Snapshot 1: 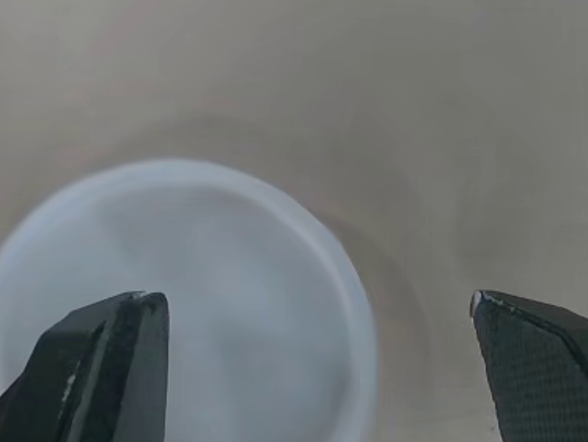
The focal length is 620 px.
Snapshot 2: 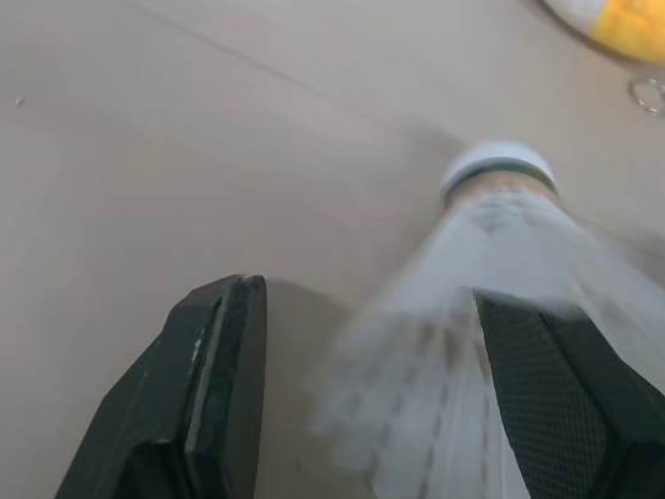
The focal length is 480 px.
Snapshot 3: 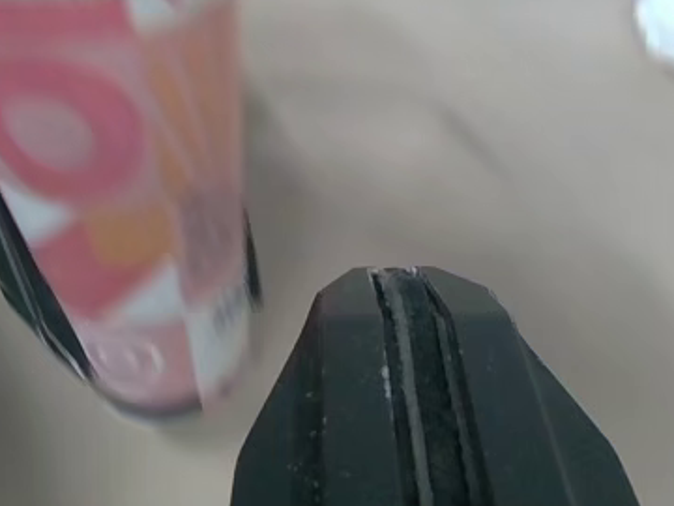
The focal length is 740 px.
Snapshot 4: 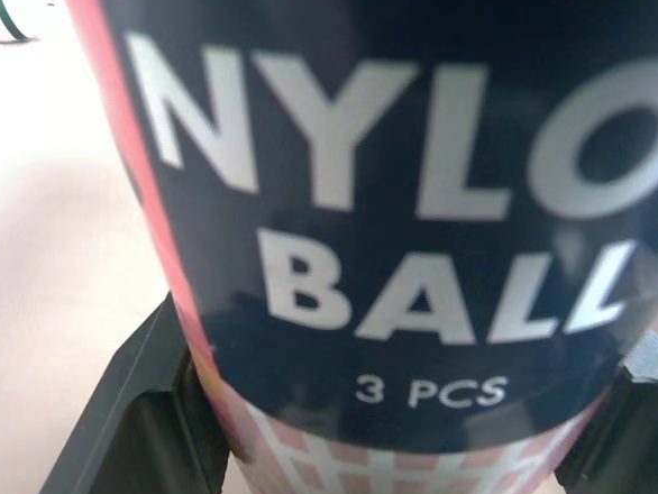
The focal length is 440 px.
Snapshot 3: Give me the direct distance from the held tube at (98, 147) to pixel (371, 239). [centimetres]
Measured in 3D, the distance from the held tube at (98, 147) to pixel (371, 239) is 13.8 cm.
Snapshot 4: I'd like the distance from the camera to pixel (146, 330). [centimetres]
The scene depth at pixel (146, 330) is 6.6 cm.
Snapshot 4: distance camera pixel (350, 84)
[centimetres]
The distance from the camera to pixel (350, 84) comes out to 3.7 cm.
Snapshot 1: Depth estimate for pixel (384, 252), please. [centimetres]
Measured from the camera, pixel (384, 252) is 10.6 cm away.
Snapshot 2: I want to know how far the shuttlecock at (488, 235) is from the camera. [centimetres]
Seen from the camera, the shuttlecock at (488, 235) lies at a depth of 10.6 cm.
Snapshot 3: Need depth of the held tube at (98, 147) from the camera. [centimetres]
Measured from the camera, the held tube at (98, 147) is 15.3 cm away.
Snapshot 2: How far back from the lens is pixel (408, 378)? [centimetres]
The z-distance from the camera to pixel (408, 378) is 10.4 cm.
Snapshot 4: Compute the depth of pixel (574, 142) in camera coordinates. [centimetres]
The camera sees pixel (574, 142) at a depth of 3.8 cm.
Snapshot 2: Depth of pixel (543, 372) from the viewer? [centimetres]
Looking through the camera, pixel (543, 372) is about 7.3 cm away.
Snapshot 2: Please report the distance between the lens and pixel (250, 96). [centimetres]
In camera coordinates, pixel (250, 96) has a depth of 12.4 cm.
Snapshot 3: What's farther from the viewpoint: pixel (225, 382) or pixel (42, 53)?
Checking pixel (225, 382) against pixel (42, 53), the farther from the camera turns out to be pixel (225, 382).
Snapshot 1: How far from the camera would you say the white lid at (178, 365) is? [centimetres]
Seen from the camera, the white lid at (178, 365) lies at a depth of 10.3 cm.
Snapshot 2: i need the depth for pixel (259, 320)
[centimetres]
From where the picture was taken, pixel (259, 320) is about 8.8 cm away.
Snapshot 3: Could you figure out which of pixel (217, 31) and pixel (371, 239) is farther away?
Comparing how far pixel (217, 31) and pixel (371, 239) are from the camera, the farther is pixel (371, 239).
